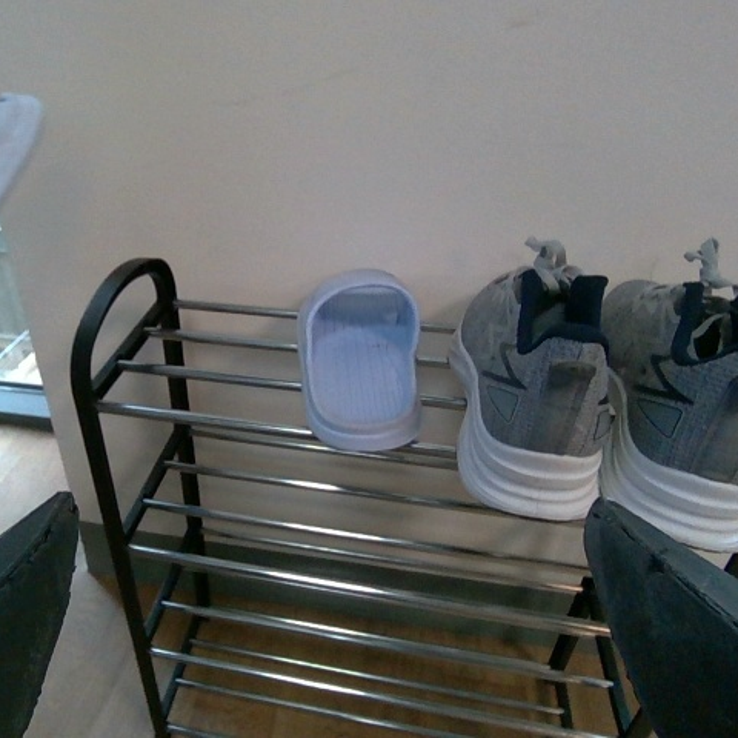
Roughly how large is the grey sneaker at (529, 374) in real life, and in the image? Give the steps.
Physical span ≈ 14.0 cm
Edges: (527, 268), (533, 515)
Apparent span = √((533 - 527)² + (515 - 268)²) = 247 px
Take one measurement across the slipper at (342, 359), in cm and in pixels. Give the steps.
Physical span ≈ 8.6 cm
Edges: (302, 359), (414, 359)
Apparent span = 414 - 302 = 112 px
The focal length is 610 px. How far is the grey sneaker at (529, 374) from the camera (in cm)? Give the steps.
Distance = focal length × physical span / apparent span = 610 × 14.0 / 247 = 34.6 cm
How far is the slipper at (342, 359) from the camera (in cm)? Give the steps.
Distance = focal length × physical span / apparent span = 610 × 8.6 / 112 = 46.8 cm
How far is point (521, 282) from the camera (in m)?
0.353
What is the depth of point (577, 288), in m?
0.337
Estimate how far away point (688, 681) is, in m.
0.078
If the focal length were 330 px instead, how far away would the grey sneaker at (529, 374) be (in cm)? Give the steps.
Distance = focal length × physical span / apparent span = 330 × 14.0 / 247 = 18.7 cm
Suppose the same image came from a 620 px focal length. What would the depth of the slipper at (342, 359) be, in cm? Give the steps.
Distance = focal length × physical span / apparent span = 620 × 8.6 / 112 = 47.6 cm
